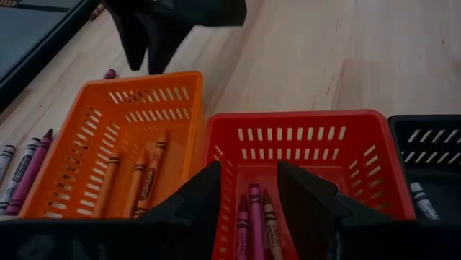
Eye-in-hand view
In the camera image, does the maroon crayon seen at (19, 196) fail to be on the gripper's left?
No.
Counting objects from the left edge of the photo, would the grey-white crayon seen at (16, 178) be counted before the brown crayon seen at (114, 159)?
Yes.
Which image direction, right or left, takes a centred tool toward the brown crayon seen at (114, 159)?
Left.
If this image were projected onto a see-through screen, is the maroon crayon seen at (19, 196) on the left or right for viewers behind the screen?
Right.
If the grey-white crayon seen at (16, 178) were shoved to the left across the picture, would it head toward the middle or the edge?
The edge.
